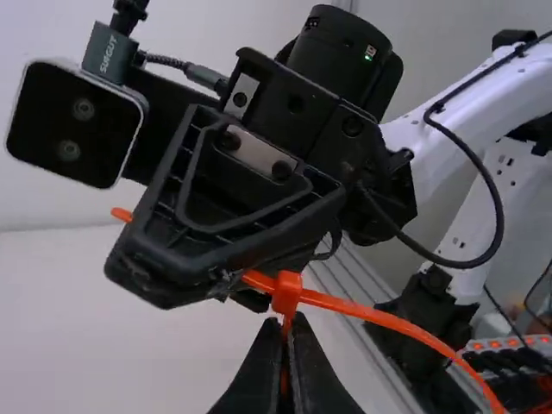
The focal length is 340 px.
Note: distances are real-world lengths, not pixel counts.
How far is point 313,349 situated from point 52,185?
85.3 cm

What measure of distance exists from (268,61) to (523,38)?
0.32 metres

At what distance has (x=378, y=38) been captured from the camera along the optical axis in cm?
18.9

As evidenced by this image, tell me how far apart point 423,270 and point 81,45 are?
724 millimetres

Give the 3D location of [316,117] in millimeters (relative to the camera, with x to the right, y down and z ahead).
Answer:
(14, -38, 138)

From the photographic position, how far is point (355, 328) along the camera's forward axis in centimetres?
59.4

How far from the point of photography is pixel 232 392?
5.7 cm

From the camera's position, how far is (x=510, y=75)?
28.8 cm

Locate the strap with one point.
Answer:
(388,323)

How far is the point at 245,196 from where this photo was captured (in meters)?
0.13

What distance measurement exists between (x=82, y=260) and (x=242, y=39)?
582 mm

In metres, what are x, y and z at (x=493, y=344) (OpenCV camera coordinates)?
(0.404, 0.258, 0.640)

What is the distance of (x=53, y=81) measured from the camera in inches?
5.11

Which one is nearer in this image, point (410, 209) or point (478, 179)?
point (410, 209)

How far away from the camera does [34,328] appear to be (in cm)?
52.5

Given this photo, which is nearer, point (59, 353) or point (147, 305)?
point (59, 353)

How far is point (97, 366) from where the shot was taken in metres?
0.48

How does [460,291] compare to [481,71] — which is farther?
[460,291]
